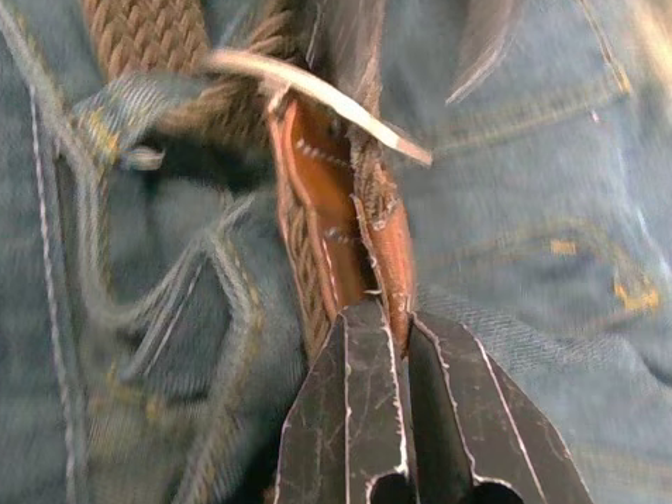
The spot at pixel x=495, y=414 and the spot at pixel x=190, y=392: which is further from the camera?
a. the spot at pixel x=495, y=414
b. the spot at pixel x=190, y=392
b
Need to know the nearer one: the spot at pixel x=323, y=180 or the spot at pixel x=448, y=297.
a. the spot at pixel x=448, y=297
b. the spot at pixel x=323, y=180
b
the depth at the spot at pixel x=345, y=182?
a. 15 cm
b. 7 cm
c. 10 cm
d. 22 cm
c
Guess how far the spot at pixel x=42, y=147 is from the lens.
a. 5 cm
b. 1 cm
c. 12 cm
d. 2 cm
c
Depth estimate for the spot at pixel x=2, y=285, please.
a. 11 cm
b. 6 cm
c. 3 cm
a
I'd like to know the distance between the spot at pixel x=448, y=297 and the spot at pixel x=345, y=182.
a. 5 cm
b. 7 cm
b
